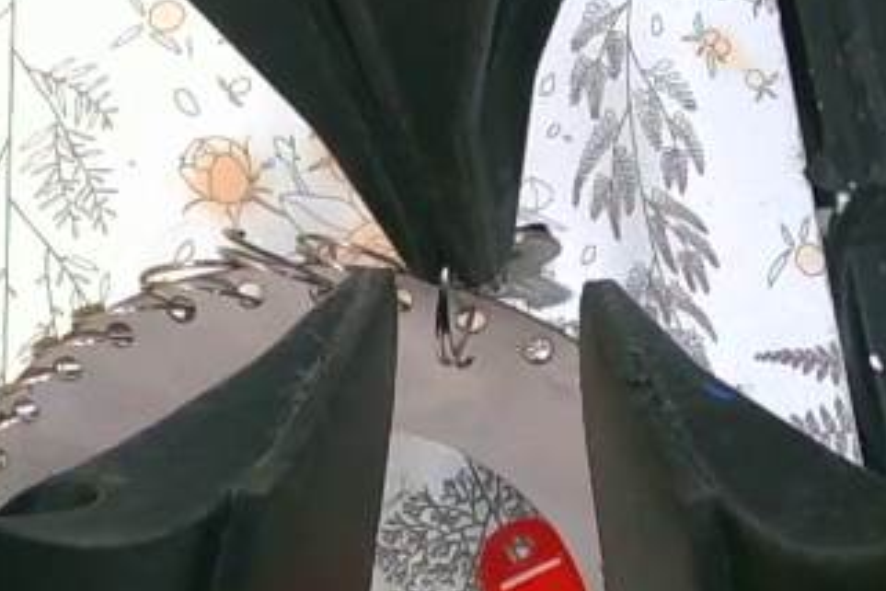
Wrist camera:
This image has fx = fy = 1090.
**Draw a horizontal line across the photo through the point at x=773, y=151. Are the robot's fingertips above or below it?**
below

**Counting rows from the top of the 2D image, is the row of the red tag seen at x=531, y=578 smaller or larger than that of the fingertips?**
larger

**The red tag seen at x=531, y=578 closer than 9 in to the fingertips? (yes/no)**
yes

